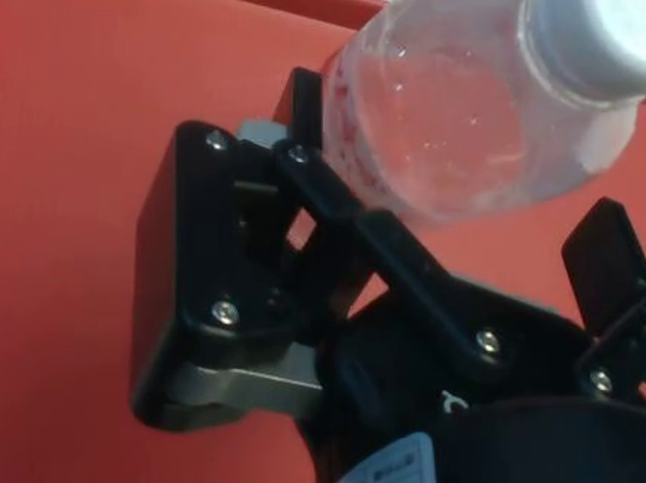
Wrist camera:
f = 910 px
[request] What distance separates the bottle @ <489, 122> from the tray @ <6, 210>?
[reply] 21.1 centimetres
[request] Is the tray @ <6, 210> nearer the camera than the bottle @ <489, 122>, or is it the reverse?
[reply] the bottle
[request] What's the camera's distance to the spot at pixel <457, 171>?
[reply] 21.9 centimetres
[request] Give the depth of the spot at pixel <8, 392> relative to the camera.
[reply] 33.9 centimetres
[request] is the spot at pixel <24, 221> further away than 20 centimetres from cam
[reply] yes
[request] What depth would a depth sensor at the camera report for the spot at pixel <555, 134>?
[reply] 20.1 centimetres
